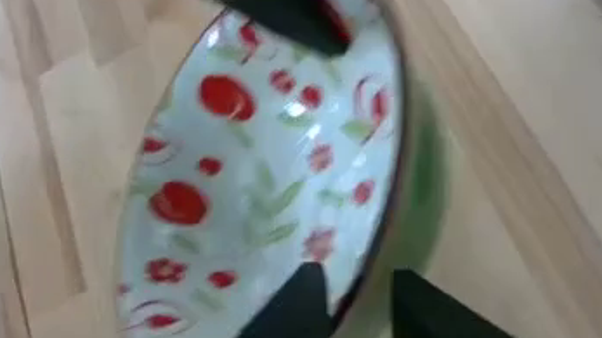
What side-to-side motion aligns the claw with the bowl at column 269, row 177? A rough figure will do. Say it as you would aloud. Left by twenty-five millimetres
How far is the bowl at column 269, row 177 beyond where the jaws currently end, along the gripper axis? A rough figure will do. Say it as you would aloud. Seventy-four millimetres
